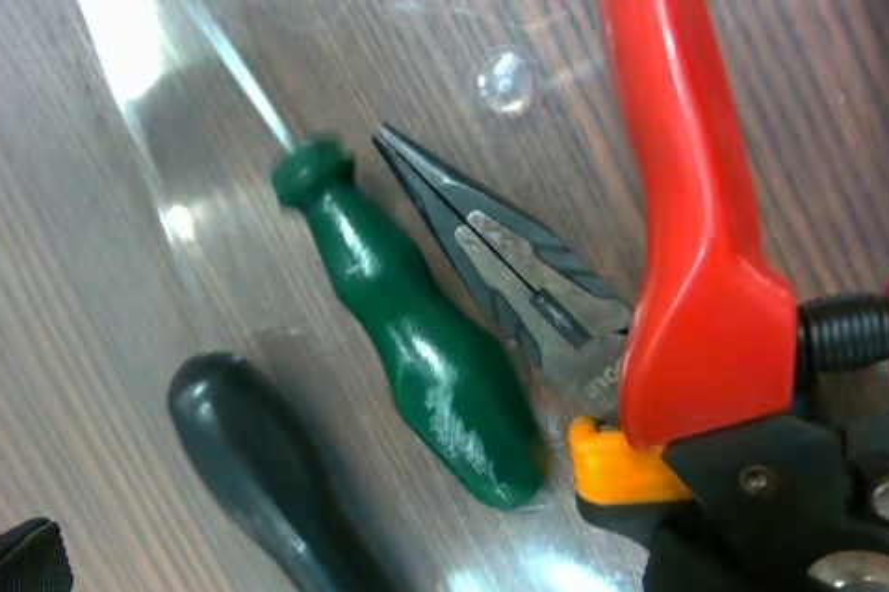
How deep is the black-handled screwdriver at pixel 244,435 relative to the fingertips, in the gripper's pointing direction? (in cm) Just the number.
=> 2.6
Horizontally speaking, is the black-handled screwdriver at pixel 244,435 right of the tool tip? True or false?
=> False.
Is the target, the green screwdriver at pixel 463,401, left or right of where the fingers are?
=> right
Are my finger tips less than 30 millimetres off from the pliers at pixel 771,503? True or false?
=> False.
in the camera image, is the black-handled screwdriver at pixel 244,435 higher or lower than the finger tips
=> Higher.
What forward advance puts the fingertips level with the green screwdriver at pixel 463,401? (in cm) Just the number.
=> 1.5
